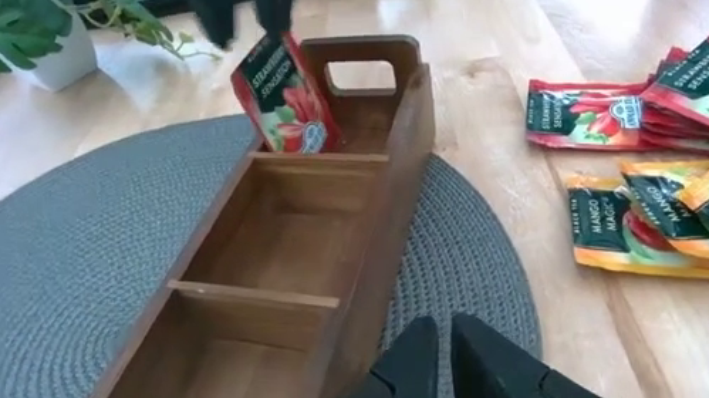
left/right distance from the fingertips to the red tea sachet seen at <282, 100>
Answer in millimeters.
68 left
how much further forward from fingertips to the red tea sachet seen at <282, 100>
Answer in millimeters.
147
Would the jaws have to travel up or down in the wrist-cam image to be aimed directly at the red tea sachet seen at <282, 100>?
up
